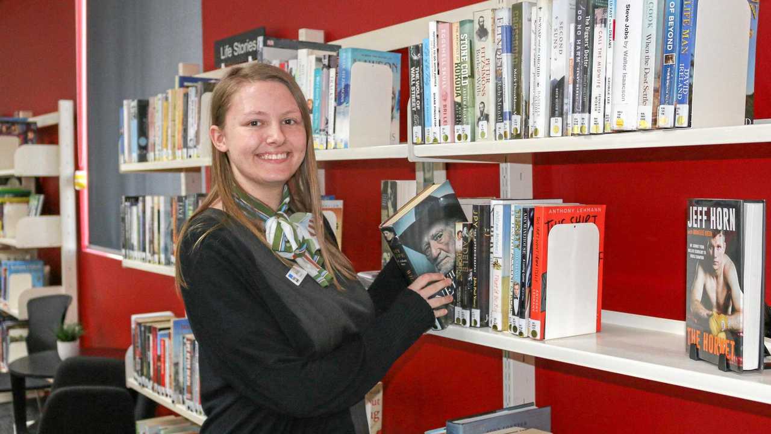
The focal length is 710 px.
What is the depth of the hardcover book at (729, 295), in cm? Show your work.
Endpoints: (726, 199), (724, 371)
True size ≈ 28.1 cm
Size in pixels = sqrt((726 - 724)^2 + (371 - 199)^2) = 172 px
Depth = focal length * true size / size in pixels = 710 * 28.1 / 172 = 116.0 cm
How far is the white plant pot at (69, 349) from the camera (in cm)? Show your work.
Endpoints: (56, 349), (80, 349)
True size ≈ 13.0 cm
Size in pixels = 80 - 56 = 24 px
Depth = focal length * true size / size in pixels = 710 * 13.0 / 24 = 384.6 cm
